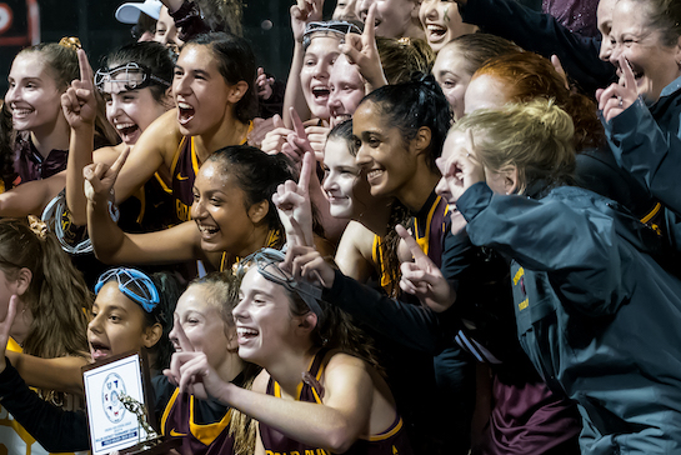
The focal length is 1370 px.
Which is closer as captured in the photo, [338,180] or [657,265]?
[657,265]

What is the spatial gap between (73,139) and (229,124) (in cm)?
53

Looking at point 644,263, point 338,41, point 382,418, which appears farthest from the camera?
point 338,41

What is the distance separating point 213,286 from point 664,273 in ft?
4.03

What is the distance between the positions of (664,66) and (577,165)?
284 millimetres

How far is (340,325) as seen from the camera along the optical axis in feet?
11.4

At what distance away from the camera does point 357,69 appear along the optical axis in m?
4.07

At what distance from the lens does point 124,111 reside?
16.2 ft

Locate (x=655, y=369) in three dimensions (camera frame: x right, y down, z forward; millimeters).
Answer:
(630, 284, 2753)

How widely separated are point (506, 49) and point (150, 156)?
4.63 ft

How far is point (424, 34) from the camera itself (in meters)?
4.87

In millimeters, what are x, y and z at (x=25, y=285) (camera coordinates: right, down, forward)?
(-908, 167, 3917)

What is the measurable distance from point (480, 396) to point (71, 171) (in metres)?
1.48

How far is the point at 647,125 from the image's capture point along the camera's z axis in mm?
2694

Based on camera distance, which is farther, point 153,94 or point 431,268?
point 153,94

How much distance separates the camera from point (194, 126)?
14.4ft

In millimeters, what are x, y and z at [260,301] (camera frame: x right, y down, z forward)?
(-196, 183, 3351)

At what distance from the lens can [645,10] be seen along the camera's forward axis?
3.04 metres

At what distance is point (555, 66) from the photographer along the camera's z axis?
3501 mm

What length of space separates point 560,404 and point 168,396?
3.63ft

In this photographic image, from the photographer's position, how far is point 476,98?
3307 mm

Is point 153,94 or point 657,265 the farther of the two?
point 153,94

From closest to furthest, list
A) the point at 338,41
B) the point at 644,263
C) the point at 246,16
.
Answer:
1. the point at 644,263
2. the point at 338,41
3. the point at 246,16
